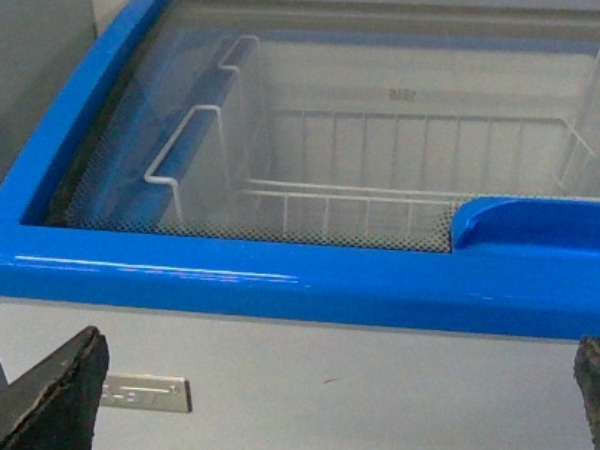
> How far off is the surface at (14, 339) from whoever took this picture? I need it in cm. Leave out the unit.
29.0
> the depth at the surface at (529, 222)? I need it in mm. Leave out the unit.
270
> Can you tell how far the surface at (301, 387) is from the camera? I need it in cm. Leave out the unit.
29.0
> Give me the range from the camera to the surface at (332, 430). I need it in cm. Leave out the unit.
30.3
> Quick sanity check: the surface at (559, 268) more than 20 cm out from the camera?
Yes.
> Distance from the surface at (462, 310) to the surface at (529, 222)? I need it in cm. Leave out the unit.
5.4
